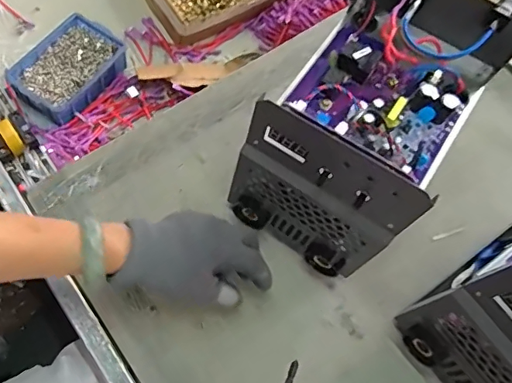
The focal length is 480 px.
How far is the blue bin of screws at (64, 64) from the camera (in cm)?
66.7
